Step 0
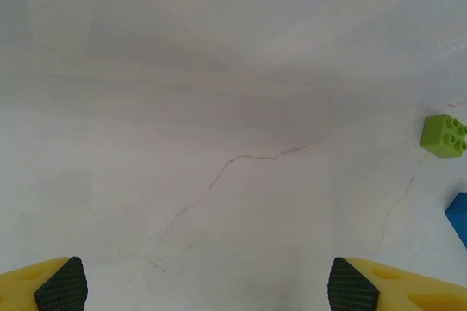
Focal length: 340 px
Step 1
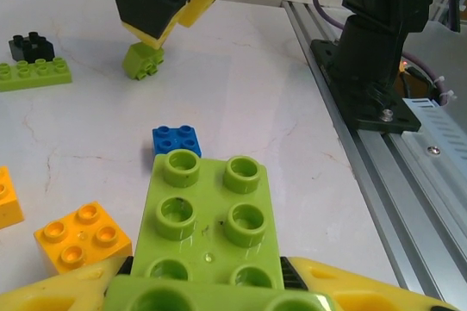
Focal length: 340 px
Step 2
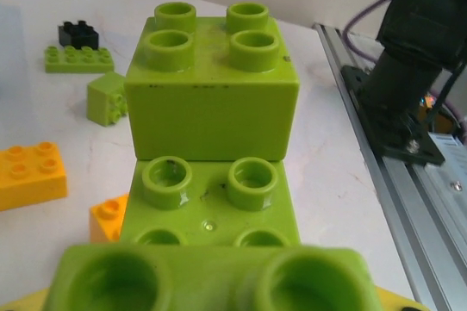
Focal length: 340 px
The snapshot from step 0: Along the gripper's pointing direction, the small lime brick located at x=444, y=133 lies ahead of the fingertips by 0.215 m.
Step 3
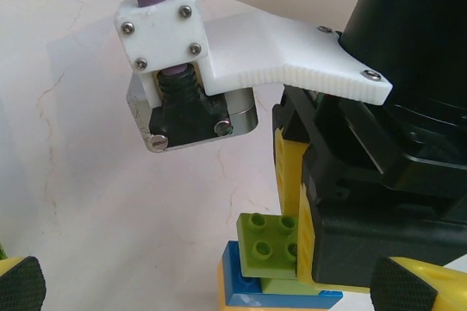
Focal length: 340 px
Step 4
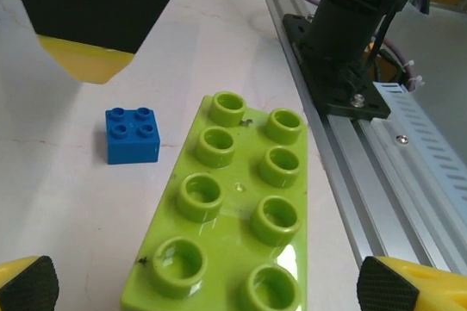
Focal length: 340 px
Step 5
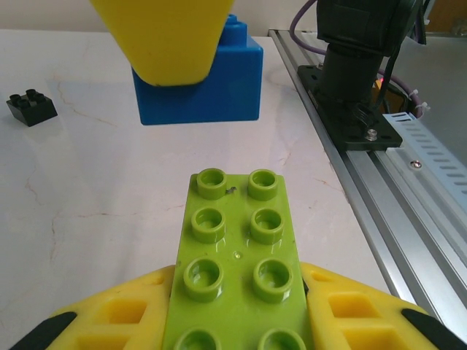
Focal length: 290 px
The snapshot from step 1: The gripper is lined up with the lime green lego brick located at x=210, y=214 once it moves 0.001 m to the right and 0.022 m up.
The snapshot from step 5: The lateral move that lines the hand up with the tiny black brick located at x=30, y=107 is 0.209 m to the left.
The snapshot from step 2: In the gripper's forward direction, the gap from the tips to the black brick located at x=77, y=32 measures 0.290 m.
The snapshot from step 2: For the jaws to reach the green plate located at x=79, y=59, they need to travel 0.122 m to the left, 0.008 m up and 0.262 m forward.
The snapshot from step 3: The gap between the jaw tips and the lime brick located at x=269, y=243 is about 0.078 m.
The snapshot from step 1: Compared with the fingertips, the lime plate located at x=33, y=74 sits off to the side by 0.161 m to the left.
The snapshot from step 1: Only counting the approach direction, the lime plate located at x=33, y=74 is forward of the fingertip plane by 0.244 m.
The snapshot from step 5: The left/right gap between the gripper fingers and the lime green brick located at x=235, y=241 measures 0.001 m to the left.
